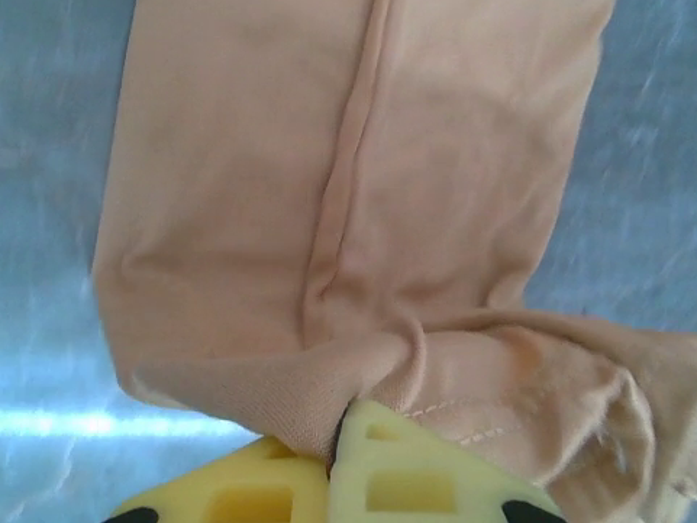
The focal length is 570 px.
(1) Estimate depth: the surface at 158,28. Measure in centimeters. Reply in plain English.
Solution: Looking through the camera, the surface at 158,28 is about 18.4 cm away.
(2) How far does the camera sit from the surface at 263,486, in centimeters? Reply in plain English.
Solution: From the lens, the surface at 263,486 is about 6.8 cm away.
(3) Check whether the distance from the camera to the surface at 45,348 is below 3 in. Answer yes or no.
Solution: no
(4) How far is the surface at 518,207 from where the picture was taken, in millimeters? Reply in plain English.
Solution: The surface at 518,207 has a depth from the camera of 281 mm.
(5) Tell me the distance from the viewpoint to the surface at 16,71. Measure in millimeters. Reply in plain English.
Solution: From the lens, the surface at 16,71 is about 168 mm away.
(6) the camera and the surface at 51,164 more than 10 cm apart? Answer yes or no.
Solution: yes
